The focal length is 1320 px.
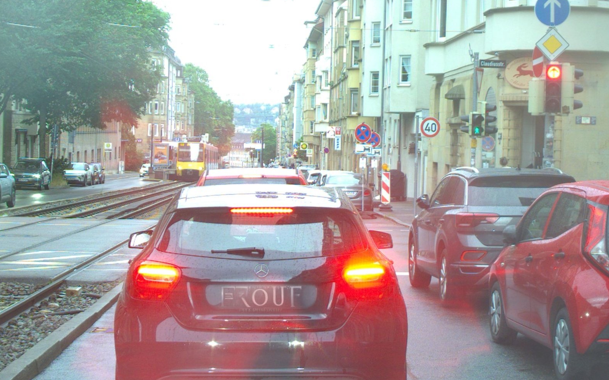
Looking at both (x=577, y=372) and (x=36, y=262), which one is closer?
(x=577, y=372)

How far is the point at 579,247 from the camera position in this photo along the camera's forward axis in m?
9.41

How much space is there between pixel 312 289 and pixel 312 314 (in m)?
0.14

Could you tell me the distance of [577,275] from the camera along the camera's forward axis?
9297 millimetres

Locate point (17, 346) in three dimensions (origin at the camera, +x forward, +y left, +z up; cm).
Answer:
(1115, 243, -132)

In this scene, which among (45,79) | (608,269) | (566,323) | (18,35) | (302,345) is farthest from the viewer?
(45,79)

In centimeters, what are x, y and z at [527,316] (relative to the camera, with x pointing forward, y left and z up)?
(1076, -181, -102)

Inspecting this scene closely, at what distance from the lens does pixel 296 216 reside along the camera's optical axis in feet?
25.6

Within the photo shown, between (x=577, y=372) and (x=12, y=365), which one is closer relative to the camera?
(x=577, y=372)

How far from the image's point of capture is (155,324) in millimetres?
7579

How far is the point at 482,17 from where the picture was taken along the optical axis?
42.6 meters

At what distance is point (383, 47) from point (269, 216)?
6561 centimetres

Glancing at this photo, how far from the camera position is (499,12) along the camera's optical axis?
35609mm

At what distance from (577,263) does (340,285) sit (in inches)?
96.7

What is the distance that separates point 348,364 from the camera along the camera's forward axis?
753 centimetres

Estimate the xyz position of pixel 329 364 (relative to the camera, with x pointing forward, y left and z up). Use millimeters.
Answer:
(7516, -146, -985)

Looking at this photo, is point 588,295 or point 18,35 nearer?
point 588,295

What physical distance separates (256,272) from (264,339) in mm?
384

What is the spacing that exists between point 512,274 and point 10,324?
4.96m

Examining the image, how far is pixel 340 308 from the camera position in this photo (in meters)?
7.41

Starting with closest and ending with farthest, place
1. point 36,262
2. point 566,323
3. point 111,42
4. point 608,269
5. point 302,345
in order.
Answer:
point 302,345 → point 608,269 → point 566,323 → point 36,262 → point 111,42

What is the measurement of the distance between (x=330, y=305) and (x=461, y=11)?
41113 mm

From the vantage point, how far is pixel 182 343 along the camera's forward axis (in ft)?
24.6
